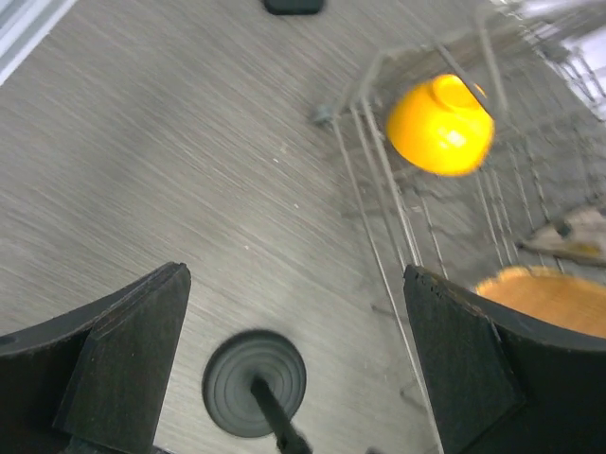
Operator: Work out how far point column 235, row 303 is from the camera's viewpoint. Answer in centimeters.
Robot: The depth is 39.6 cm.
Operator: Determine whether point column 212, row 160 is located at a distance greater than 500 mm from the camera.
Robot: No
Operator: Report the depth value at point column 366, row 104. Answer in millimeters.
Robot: Depth: 280 mm.
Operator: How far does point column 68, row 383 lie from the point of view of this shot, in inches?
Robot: It's about 2.9 in away.
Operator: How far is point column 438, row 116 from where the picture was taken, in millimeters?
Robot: I'd say 359 mm.
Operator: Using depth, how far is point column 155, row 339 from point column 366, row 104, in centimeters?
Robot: It's about 22.8 cm.
